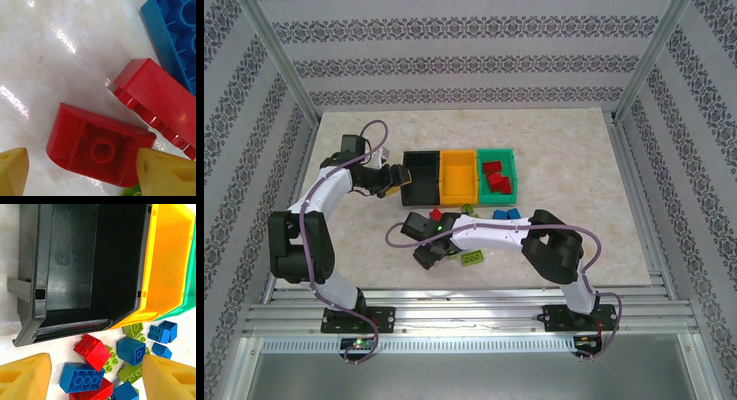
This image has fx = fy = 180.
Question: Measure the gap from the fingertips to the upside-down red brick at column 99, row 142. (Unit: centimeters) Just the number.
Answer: 1.2

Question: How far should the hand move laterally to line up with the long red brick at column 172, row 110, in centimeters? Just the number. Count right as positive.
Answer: 4.3

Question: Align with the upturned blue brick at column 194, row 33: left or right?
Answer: right

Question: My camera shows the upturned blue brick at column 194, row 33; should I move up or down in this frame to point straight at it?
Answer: up

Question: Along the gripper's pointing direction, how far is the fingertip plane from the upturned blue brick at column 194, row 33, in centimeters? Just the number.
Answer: 2.4

